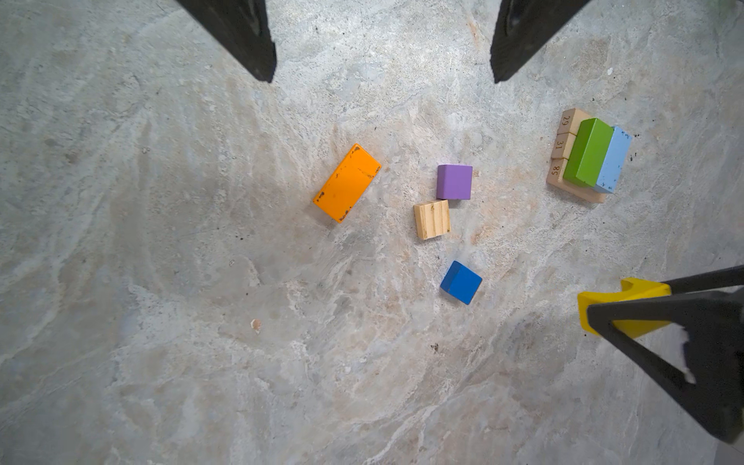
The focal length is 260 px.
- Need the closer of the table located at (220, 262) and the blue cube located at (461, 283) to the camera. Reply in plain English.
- That would be the table.
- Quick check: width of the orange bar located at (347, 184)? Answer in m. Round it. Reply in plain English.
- It's about 0.03 m across.
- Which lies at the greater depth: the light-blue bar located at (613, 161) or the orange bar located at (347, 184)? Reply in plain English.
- The light-blue bar, by depth.
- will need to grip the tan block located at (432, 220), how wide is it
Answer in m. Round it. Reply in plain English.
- About 0.03 m, judging by the image.
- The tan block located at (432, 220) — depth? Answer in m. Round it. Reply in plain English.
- I'd say 0.24 m.
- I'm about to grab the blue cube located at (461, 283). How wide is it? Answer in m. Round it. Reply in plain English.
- Probably around 0.03 m.
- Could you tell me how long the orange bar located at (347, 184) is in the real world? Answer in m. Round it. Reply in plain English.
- It's 0.06 m long.
